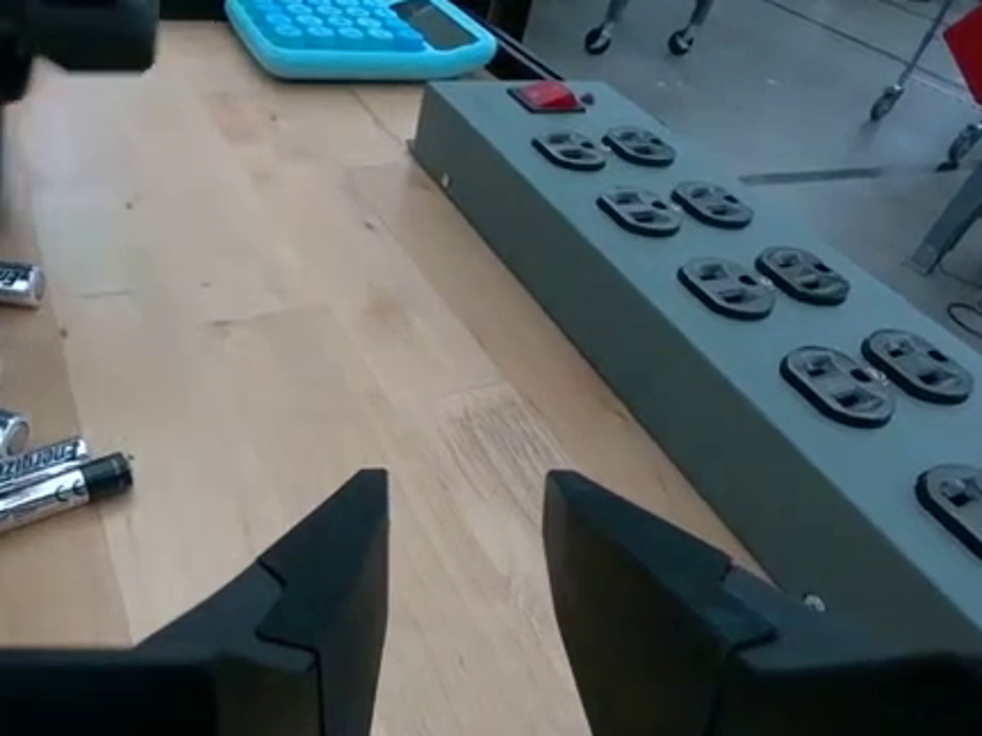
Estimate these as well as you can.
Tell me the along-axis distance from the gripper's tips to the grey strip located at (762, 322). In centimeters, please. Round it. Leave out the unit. 14
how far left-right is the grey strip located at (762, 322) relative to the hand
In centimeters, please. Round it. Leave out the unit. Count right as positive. 11
